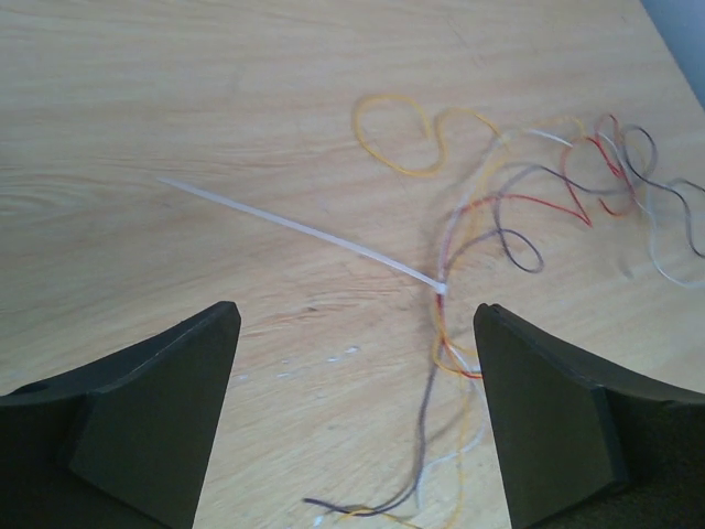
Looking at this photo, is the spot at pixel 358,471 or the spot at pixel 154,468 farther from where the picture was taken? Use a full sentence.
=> Of the two, the spot at pixel 358,471 and the spot at pixel 154,468, the farther is the spot at pixel 358,471.
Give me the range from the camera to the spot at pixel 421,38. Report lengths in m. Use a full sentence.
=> Seen from the camera, the spot at pixel 421,38 lies at a depth of 0.440 m.
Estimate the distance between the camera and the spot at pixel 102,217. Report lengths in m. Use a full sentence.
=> The range from the camera to the spot at pixel 102,217 is 0.284 m.
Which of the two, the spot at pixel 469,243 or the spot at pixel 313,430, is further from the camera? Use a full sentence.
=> Out of the spot at pixel 469,243 and the spot at pixel 313,430, the one further from the camera is the spot at pixel 469,243.
